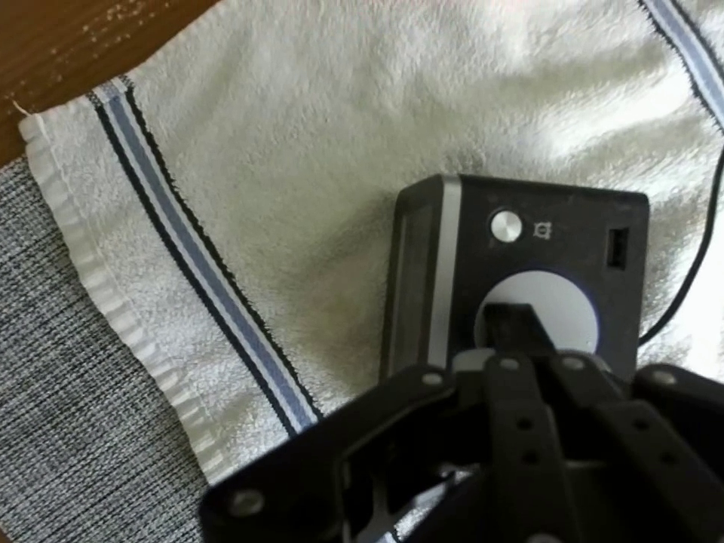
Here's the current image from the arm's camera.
- the point at <578, 391> camera depth: 0.113 m.
- the point at <599, 83> camera depth: 0.231 m.
- the point at <593, 192> camera depth: 0.172 m.
- the point at <534, 306> camera depth: 0.166 m.
- the point at <657, 169> camera depth: 0.229 m.
